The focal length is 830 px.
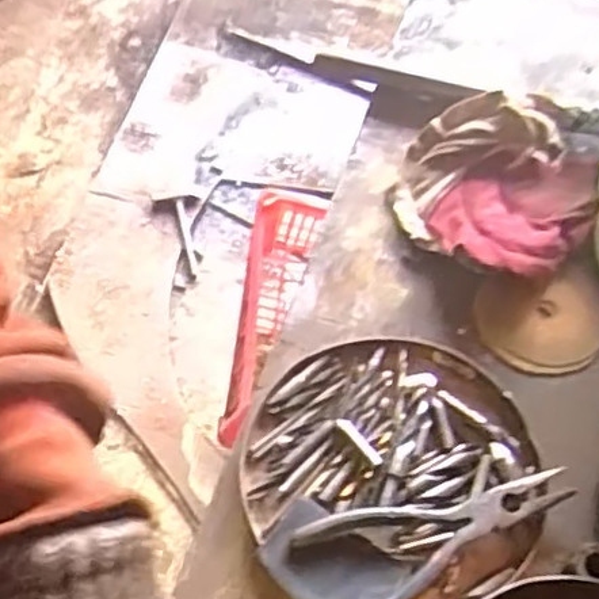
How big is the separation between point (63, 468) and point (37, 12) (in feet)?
5.330

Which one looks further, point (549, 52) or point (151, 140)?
point (151, 140)

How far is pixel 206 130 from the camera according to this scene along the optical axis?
5.049ft

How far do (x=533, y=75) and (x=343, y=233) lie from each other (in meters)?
0.238

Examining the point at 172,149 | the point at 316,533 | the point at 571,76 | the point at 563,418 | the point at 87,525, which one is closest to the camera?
the point at 87,525

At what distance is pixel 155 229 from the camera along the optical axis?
57.62 inches

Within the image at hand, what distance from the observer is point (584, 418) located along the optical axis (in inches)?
23.14

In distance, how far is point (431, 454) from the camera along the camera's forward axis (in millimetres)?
573

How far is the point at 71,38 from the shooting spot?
1.698 m

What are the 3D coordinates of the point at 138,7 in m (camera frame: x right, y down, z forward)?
(-0.333, -0.599, 1.748)

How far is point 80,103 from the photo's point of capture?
162.5cm

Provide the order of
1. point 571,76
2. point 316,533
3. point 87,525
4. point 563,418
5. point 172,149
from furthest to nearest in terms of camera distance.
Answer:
point 172,149 → point 571,76 → point 563,418 → point 316,533 → point 87,525

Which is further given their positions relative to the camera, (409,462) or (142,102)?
(142,102)

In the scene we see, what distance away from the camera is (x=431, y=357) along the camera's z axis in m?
0.608

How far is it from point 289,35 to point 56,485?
59.53 inches

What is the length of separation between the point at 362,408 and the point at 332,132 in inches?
39.62

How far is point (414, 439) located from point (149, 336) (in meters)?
0.898

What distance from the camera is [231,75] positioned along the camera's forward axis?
1.612 meters

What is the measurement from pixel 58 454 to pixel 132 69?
1477 millimetres

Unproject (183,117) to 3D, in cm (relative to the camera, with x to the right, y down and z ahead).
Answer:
(-21.6, -33.5, 155.7)

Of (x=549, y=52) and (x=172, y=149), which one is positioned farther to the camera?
(x=172, y=149)

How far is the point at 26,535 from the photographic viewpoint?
24.7 cm

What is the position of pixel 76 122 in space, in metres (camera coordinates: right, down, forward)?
(-0.428, -0.336, 1.600)
